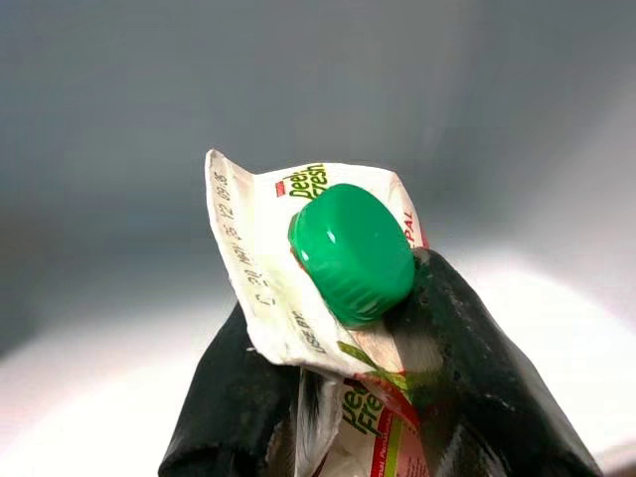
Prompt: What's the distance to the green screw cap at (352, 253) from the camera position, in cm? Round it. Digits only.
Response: 8

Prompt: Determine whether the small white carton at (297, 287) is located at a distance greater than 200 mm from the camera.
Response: No

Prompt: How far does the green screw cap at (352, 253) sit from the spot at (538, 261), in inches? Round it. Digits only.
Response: 6

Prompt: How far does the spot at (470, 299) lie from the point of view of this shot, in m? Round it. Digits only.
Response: 0.07

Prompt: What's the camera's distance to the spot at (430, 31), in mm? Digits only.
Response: 210

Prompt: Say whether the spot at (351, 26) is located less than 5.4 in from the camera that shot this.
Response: No

